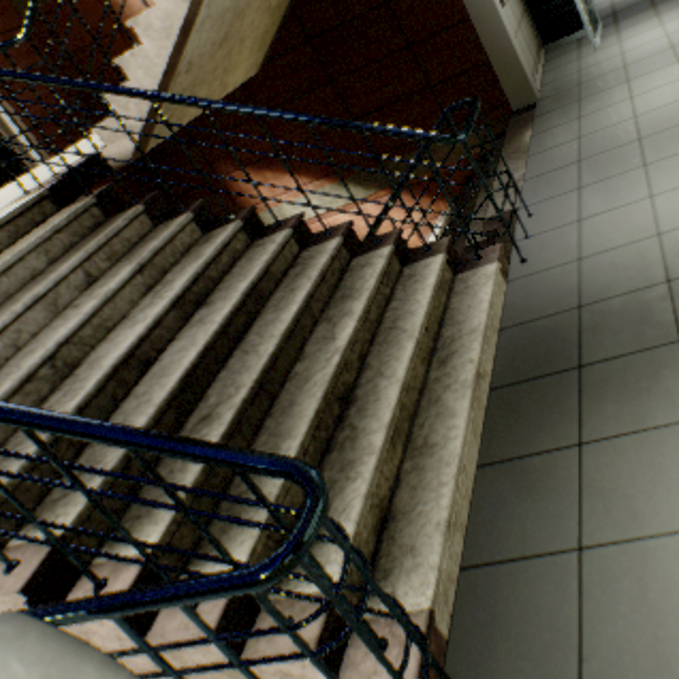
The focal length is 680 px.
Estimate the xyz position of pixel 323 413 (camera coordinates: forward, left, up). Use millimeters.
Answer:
(3352, 45, -317)

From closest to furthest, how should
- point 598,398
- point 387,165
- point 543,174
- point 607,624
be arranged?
1. point 607,624
2. point 598,398
3. point 543,174
4. point 387,165

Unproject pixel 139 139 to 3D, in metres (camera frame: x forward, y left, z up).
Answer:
(5.46, 1.51, 1.57)

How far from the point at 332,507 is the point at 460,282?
1.78 meters

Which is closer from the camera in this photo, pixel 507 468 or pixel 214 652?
pixel 214 652

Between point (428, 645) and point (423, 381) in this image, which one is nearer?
point (428, 645)

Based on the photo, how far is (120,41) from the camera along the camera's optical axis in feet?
26.0

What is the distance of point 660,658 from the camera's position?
2.13 meters

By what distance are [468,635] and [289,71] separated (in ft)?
21.1

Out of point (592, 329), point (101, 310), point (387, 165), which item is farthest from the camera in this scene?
point (387, 165)

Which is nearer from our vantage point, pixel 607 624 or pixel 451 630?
pixel 607 624

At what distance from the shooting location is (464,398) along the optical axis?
3.32 meters

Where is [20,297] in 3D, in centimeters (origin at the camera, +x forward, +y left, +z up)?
(408, 167, 27)

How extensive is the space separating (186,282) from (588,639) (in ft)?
8.93

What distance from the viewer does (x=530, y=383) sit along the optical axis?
341 cm

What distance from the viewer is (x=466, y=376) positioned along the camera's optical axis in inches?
136

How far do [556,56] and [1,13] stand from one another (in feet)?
21.0

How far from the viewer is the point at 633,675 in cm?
215

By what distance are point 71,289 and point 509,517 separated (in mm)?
2751

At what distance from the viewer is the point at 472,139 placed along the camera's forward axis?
23.9ft

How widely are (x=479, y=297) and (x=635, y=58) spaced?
4.18 m

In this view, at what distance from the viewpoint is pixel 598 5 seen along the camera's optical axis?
8870mm

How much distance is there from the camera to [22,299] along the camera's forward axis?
400 centimetres
